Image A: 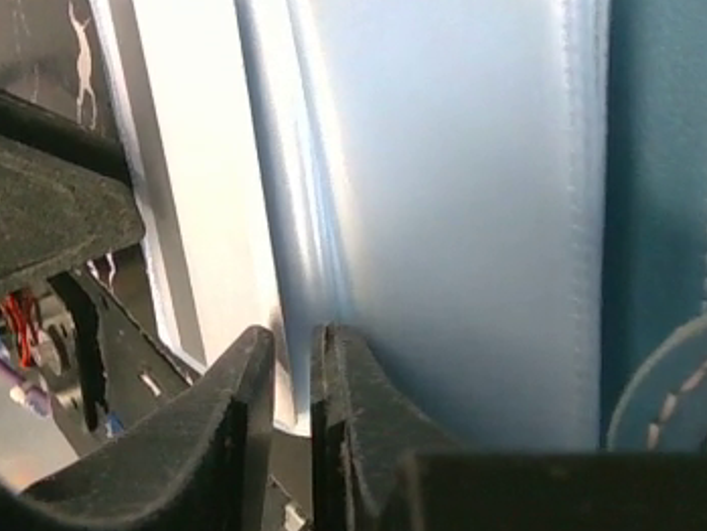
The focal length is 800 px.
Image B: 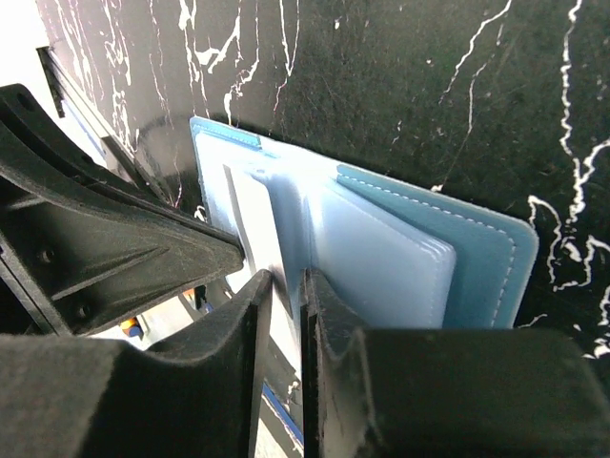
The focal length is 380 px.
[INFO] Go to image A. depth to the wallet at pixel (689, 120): 0.085 m
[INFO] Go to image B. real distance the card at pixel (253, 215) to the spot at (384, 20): 0.086 m
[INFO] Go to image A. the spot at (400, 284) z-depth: 0.125 m
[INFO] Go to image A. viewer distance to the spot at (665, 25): 0.083 m
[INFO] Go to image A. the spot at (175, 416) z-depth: 0.096 m
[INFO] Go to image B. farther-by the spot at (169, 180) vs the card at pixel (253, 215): 0.113 m
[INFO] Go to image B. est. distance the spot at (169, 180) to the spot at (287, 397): 0.168 m
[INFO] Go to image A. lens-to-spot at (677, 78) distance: 0.084 m
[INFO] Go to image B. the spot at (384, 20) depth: 0.089 m
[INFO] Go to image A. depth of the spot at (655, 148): 0.089 m
